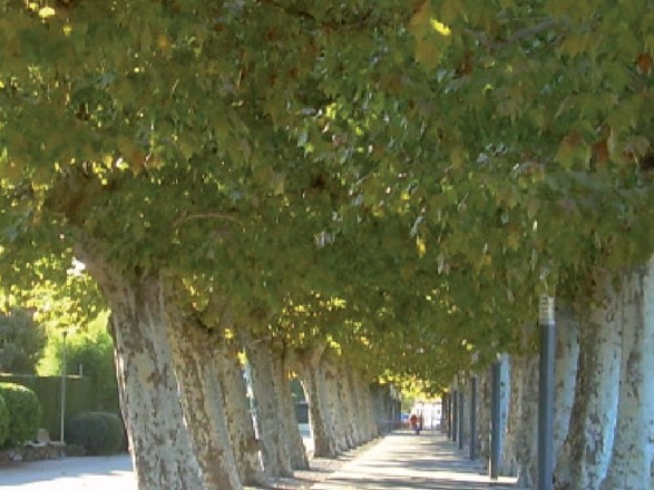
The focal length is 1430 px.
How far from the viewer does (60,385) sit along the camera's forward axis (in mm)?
49741

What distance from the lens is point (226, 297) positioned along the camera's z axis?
21.1 m

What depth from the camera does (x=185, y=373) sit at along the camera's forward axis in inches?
946

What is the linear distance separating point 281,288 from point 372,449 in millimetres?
50469

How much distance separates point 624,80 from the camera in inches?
298

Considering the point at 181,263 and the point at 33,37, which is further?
the point at 181,263

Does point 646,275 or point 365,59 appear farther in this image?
point 646,275

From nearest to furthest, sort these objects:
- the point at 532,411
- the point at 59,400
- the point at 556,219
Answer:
the point at 556,219
the point at 532,411
the point at 59,400

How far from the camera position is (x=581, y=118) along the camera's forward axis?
8.75 m

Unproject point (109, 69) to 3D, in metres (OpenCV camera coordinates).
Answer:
(-1.54, -1.25, 10.18)

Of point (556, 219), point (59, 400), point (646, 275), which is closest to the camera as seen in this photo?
point (556, 219)

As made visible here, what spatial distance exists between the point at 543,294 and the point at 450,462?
38.4 meters

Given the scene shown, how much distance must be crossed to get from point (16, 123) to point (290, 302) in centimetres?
1533

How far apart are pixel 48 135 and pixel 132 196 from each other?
611cm

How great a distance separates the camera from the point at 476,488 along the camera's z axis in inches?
1228

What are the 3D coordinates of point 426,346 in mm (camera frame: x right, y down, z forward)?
(2770, 2848, 39825)

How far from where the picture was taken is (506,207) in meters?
10.7

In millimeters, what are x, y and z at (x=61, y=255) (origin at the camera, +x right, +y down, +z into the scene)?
(-3061, 122, 16554)

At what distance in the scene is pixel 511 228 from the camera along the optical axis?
11159 mm

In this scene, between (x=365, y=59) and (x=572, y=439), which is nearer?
(x=365, y=59)

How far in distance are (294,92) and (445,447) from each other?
6295cm

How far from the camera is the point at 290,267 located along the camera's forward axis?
16.8 m

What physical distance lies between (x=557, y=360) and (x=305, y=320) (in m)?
7.37
